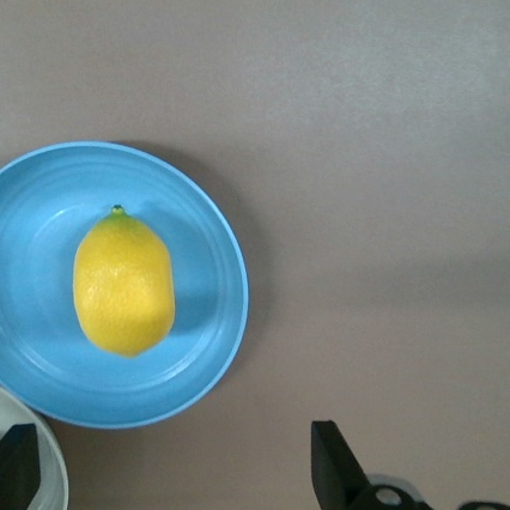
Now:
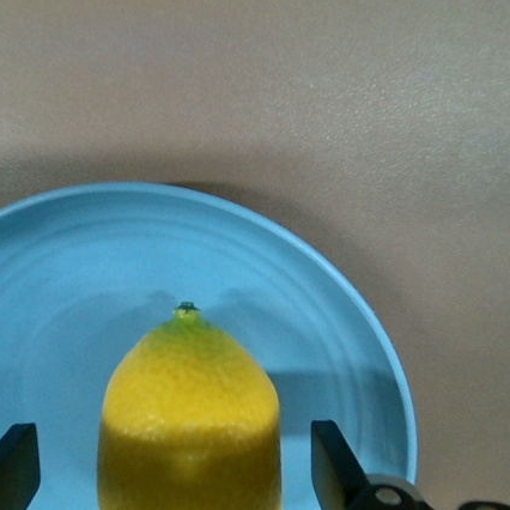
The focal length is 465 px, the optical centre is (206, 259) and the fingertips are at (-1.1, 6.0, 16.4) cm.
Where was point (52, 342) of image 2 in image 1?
[47, 239]
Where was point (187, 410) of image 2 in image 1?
[114, 250]
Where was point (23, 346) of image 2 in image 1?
[31, 242]
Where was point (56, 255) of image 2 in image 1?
[47, 186]
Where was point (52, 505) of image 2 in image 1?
[57, 344]
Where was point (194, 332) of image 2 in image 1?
[120, 218]
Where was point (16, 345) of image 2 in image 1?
[27, 242]
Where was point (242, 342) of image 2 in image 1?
[149, 226]
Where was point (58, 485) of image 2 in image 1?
[60, 334]
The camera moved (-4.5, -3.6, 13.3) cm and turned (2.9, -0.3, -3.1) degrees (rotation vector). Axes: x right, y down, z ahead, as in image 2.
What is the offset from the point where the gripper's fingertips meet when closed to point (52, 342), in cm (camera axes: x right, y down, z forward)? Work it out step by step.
Same point in image 1: (47, 239)
Lens distortion: small
With the camera's turn undone = (47, 239) rotated by (-2.9, 0.3, 3.1) degrees = (51, 254)
Parallax in y = 254 - 342 = -88 px
Pixels from centre = 254 - 259 = -5 px
Depth = (focal length * move down - pixels from centre * move ahead) / parallax = (465 * (-3.6) - (-5) * 13.3) / (-88) = (-1674 - (-66.5)) / (-88) = -1607.5 / (-88) = 18.3 cm
Right of the camera = (x - centre x) * depth / focal length = (52 - 206) * 18.3 / 465 = -6.1 cm
Down from the camera = (y - centre y) * depth / focal length = (342 - 259) * 18.3 / 465 = 3.3 cm
Offset = (right, down, depth) - fingertips = (-6.1, 3.3, 18.3) - (-1.1, 6.0, 16.4) = (-5.0, -2.7, 1.9) cm
Between the fingers? no
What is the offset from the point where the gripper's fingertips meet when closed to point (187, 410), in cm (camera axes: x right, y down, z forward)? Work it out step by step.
Same point in image 1: (114, 250)
Lens distortion: small
With the camera's turn undone = (114, 250) rotated by (-2.9, 0.3, 3.1) degrees = (117, 269)
Parallax in y = 269 - 410 = -141 px
Pixels from centre = 269 - 259 = 10 px
Depth = (focal length * move down - pixels from centre * move ahead) / parallax = (465 * (-3.6) - 10 * 13.3) / (-141) = (-1674 - 133) / (-141) = -1807 / (-141) = 12.8 cm
Right of the camera = (x - centre x) * depth / focal length = (187 - 206) * 12.8 / 465 = -0.5 cm
Down from the camera = (y - centre y) * depth / focal length = (410 - 259) * 12.8 / 465 = 4.2 cm
Offset = (right, down, depth) - fingertips = (-0.5, 4.2, 12.8) - (-1.1, 6.0, 16.4) = (0.6, -1.8, -3.6) cm
Between the fingers? no
